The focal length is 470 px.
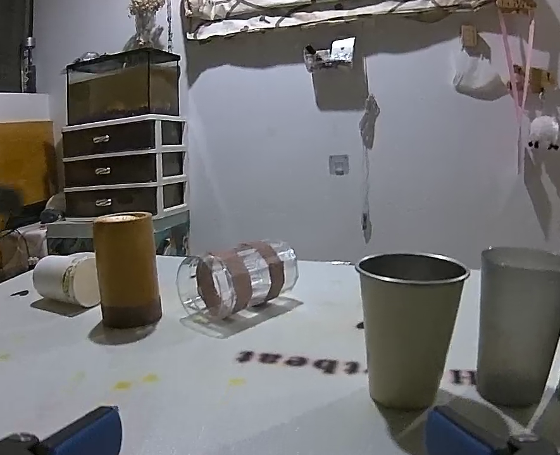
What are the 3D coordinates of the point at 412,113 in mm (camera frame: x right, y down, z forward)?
(358, -319, 1234)

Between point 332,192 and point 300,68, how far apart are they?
0.370 m

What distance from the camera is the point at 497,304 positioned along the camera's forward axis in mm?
311

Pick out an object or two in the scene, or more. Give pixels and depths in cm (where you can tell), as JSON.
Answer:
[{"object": "clear cup", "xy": [238, 285]}, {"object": "table", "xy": [171, 424], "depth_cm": 31.2}]

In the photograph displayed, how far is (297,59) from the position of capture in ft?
4.243

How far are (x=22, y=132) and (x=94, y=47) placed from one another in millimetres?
379

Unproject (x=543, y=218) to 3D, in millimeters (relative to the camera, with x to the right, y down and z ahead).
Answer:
(729, -48, 1165)

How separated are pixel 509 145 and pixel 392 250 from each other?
0.450m

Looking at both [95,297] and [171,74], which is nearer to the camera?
[95,297]

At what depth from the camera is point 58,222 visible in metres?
1.302

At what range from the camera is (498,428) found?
0.286m

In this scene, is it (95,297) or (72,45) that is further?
(72,45)

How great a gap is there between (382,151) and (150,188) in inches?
25.26

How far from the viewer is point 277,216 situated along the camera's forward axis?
139.2 cm

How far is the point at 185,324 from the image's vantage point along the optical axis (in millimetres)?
502

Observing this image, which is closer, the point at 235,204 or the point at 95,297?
the point at 95,297

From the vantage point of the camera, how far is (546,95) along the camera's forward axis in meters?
1.098

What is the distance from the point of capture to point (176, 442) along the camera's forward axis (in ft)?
0.950
